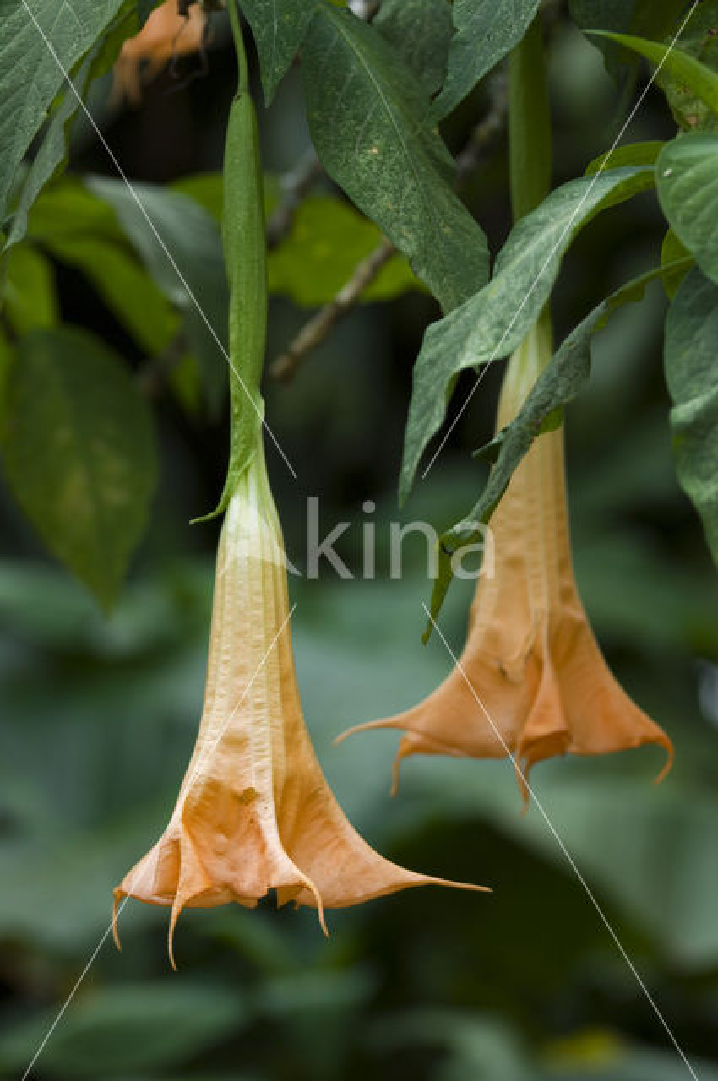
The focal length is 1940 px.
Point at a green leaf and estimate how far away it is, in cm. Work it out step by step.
Location: (534, 424)
Edge pixels: (426, 634), (686, 259)
Span in pixels = sqrt((686 - 426)**2 + (634 - 259)**2) = 456 px
True span ~ 15.9 cm
Depth = focal length * true span / span in pixels = 1940 * 15.9 / 456 = 67.6 cm
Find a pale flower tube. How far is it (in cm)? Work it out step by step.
Location: (257, 755)
Edge pixels: (252, 461), (262, 892)
Span in pixels = sqrt((262 - 252)**2 + (892 - 461)**2) = 431 px
True span ~ 15.7 cm
Depth = focal length * true span / span in pixels = 1940 * 15.7 / 431 = 70.7 cm
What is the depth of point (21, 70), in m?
0.716
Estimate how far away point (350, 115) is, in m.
0.727
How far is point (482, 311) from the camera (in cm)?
65.4
